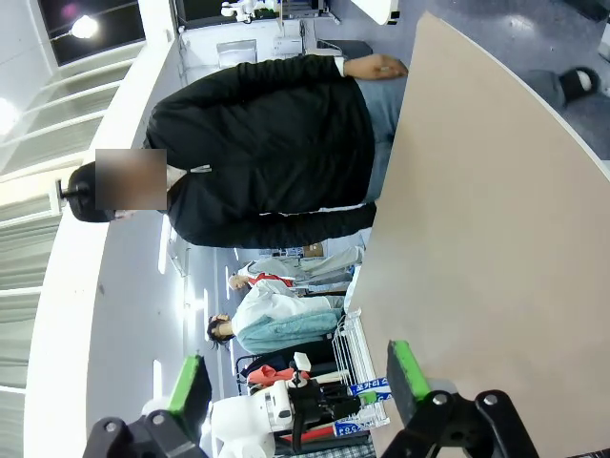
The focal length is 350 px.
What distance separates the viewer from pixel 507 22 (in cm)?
98.6

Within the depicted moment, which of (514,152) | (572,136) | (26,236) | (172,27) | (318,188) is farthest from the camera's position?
(172,27)

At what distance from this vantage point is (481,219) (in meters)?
0.436

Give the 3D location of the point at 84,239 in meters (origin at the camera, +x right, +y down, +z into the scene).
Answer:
(-1.573, 0.023, 2.106)

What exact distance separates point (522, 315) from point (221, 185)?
0.724 m

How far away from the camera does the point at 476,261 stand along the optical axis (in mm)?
463

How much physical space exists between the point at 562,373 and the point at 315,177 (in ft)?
2.363

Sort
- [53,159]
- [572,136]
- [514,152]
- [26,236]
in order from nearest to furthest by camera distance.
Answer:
[572,136]
[514,152]
[26,236]
[53,159]

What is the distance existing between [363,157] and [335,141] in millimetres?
94

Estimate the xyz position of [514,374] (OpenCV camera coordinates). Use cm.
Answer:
(27.2, 18.1, 36.8)

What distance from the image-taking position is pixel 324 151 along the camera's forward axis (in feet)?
2.834

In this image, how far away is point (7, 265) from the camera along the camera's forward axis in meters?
2.197

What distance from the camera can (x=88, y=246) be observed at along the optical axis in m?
2.082

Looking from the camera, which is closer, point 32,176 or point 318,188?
point 318,188

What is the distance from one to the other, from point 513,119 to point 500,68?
6.7 cm

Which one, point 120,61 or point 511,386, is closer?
point 511,386

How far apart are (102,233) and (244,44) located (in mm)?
3516

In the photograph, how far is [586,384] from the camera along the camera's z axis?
0.235 meters

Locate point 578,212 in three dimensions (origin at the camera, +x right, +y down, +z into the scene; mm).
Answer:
(258, -22, 254)

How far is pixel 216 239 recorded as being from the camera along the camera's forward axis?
0.927 meters

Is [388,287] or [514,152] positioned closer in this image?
[514,152]

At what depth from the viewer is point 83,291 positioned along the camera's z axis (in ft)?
6.229

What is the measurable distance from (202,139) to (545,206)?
2.497 feet
